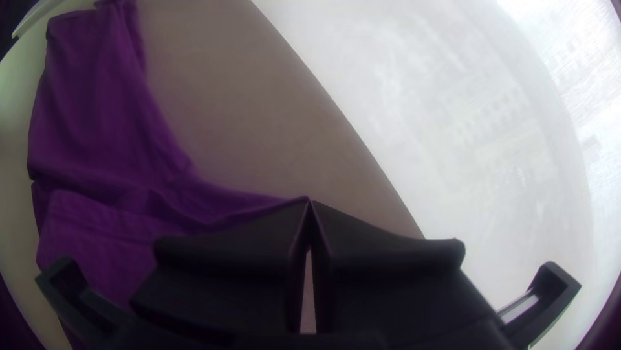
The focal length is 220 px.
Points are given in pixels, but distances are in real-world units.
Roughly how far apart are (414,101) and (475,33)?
16.9cm

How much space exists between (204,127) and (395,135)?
345 mm

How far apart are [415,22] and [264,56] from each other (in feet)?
0.865

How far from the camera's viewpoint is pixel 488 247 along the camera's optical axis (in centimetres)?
31.8

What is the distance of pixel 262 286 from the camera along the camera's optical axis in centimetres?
3.8

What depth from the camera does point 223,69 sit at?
204mm

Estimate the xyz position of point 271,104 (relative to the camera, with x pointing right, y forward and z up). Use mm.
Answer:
(-38, 205, 42)

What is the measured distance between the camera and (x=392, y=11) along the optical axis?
12.48 inches

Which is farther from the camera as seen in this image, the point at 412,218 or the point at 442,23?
the point at 442,23

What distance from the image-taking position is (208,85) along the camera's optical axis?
19.2 cm

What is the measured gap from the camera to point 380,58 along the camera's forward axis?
0.371 metres

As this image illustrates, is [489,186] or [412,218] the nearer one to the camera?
[412,218]

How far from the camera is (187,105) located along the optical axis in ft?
0.583

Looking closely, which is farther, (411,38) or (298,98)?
(411,38)

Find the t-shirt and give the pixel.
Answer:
[109, 129]

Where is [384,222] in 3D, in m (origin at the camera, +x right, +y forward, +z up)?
(0.069, 0.193, -0.069)

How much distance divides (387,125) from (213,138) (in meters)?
0.334

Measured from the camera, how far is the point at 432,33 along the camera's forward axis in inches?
11.43
